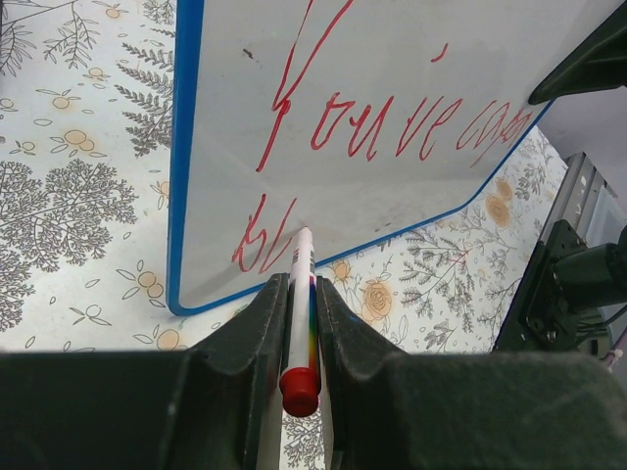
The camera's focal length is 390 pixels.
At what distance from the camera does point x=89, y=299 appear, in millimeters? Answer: It's roughly 200 mm from the lens.
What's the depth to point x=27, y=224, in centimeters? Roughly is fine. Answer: Roughly 20 cm from the viewpoint.
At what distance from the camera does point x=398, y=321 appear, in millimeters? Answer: Its depth is about 299 mm.
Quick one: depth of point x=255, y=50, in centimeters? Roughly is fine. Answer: Looks like 12 cm.
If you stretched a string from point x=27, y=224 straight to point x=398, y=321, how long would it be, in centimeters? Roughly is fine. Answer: roughly 25 cm
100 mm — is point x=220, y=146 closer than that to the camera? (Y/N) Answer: N
